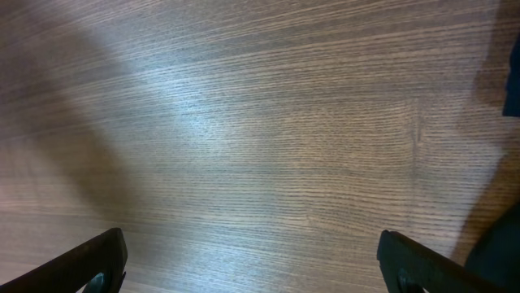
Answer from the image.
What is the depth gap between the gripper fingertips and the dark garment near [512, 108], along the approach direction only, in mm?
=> About 74 millimeters.
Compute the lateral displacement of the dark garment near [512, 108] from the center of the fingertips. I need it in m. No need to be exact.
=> 0.15 meters right.
